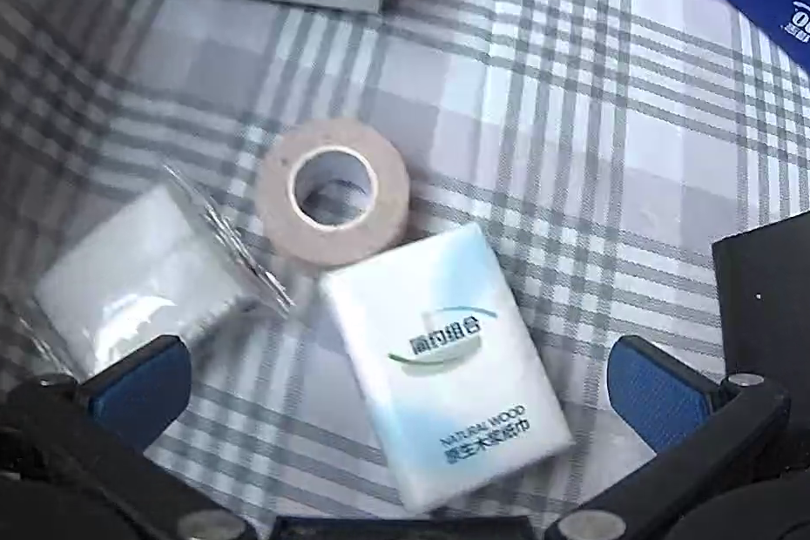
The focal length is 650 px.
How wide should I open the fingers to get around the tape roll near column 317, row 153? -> 4.7 centimeters
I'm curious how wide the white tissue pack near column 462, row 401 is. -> 4.9 centimeters
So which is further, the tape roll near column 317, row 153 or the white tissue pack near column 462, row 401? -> the tape roll
